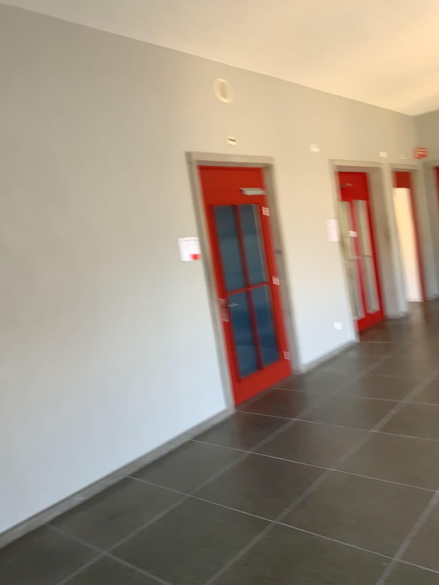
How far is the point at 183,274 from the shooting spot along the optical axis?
4.27m

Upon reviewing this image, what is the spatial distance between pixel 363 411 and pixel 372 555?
1.88m

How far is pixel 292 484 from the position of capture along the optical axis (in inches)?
123

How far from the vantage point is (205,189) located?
4.58 meters

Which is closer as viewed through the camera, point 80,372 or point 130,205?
point 80,372

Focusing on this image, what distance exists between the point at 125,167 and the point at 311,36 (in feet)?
6.67

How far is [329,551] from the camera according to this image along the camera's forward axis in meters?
2.44

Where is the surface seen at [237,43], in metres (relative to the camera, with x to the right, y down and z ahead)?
(0.17, -2.19, 4.40)

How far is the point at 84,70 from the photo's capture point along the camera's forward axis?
3602mm

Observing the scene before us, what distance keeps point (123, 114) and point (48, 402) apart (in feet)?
7.37

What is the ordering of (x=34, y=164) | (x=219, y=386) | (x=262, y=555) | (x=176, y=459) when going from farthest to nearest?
1. (x=219, y=386)
2. (x=176, y=459)
3. (x=34, y=164)
4. (x=262, y=555)

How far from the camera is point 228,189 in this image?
15.9ft

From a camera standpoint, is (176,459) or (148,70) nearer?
(176,459)

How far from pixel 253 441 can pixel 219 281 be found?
1.50 meters

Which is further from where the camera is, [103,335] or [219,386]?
[219,386]

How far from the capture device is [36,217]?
3.25 metres

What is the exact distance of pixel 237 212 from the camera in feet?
16.3

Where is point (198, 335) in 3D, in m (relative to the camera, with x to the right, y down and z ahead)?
(-0.17, 0.45, 4.37)

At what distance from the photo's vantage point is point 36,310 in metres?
3.21

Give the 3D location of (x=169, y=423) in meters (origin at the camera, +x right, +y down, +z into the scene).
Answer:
(-0.41, 1.13, 4.03)

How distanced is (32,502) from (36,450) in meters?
0.33

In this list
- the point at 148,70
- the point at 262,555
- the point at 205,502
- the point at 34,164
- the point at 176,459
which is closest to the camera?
the point at 262,555

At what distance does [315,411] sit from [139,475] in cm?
165
